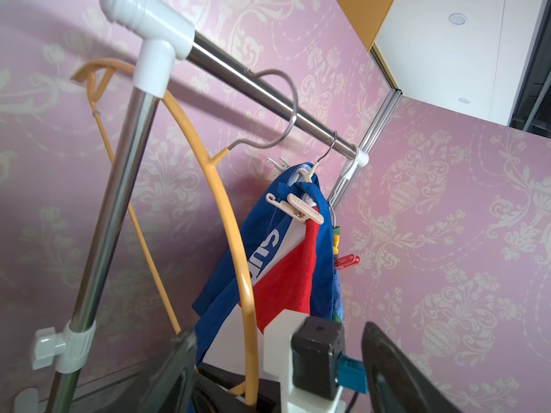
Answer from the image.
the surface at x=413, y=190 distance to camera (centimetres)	73
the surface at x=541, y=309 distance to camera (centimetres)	53
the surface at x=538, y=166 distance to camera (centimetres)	55
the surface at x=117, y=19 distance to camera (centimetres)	15
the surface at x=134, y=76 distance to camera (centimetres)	17
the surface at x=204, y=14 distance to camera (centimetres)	35
